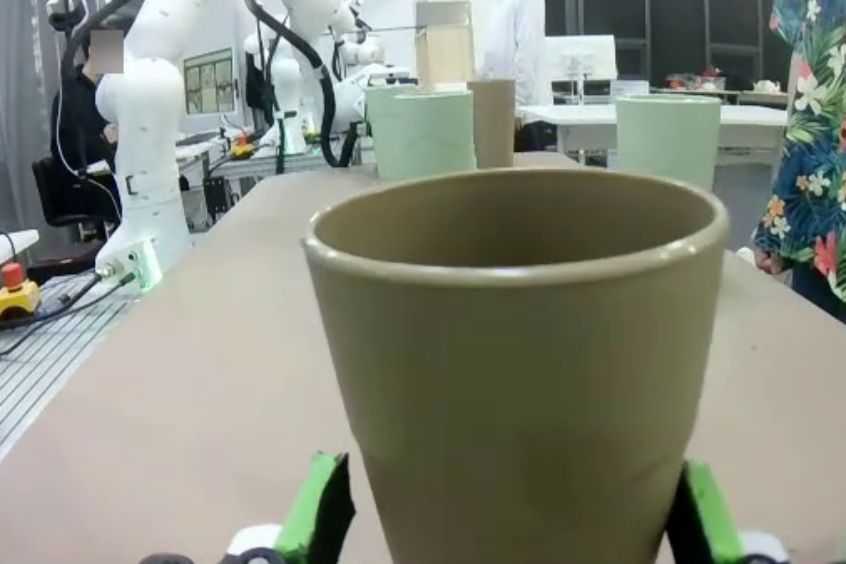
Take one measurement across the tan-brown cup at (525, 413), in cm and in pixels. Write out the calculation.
Physical span ≈ 6.2 cm
Edge pixels: (346, 408), (694, 419)
Apparent span = sqrt((694 - 346)^2 + (419 - 408)^2) = 348 px
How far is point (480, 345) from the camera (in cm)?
8.0
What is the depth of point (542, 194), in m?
0.131
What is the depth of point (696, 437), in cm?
29.9
